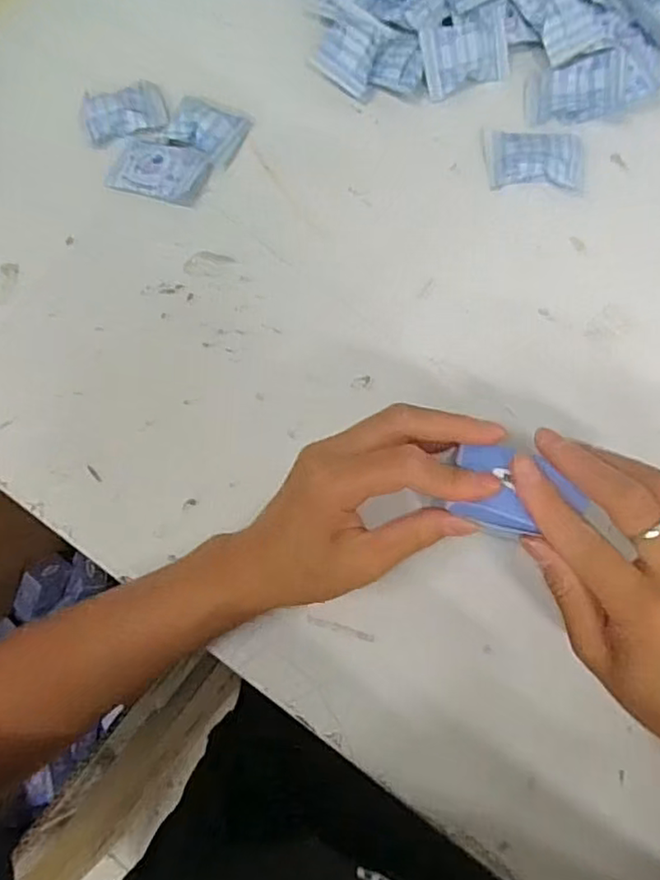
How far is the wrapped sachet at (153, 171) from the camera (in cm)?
42.6
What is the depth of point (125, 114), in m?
0.425
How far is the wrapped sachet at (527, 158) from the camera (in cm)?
41.6
